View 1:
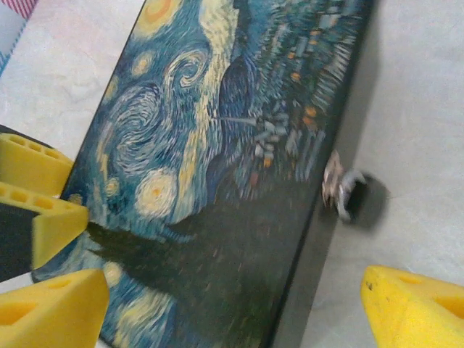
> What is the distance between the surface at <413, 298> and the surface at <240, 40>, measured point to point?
0.15 m
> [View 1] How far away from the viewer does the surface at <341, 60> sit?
0.13 m
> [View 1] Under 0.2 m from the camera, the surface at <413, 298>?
yes
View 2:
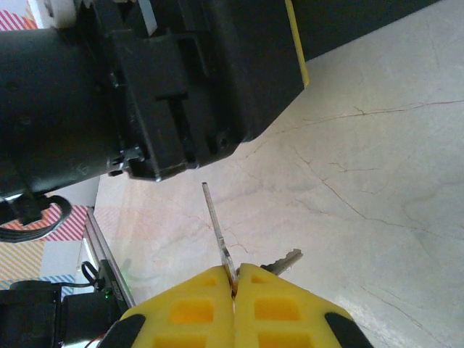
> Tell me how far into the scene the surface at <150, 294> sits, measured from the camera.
0.32 m
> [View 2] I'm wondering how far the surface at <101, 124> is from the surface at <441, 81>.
0.13 m
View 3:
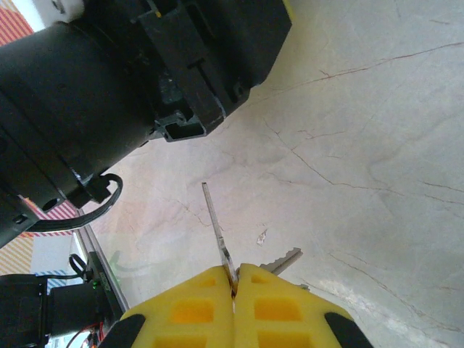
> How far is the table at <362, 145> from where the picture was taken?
0.12 m
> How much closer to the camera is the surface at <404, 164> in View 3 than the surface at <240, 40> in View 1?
0.05 m
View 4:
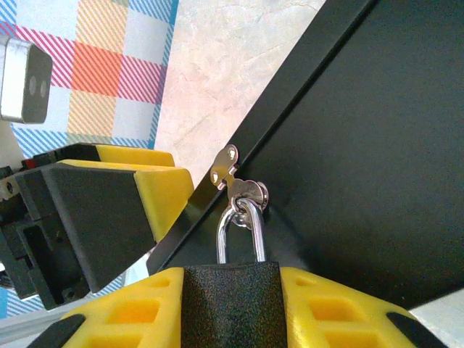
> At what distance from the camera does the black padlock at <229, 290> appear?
0.07 m
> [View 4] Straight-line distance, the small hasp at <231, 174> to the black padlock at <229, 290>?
0.06 m
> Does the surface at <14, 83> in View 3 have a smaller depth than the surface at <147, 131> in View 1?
yes
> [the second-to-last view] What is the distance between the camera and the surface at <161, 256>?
0.27 m
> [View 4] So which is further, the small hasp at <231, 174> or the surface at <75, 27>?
the surface at <75, 27>
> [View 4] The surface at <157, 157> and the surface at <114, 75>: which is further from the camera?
the surface at <114, 75>
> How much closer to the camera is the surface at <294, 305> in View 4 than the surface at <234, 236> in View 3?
0.11 m
